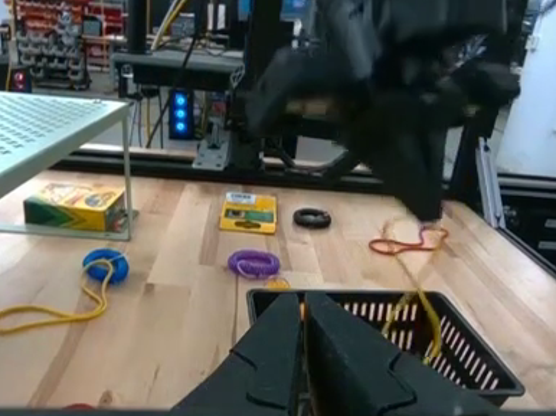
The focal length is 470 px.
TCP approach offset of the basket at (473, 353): 6.8 inches
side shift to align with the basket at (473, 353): 5.3 inches right
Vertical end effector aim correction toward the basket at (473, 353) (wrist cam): Down
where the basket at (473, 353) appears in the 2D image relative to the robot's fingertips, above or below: Below
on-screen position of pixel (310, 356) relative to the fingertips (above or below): Below
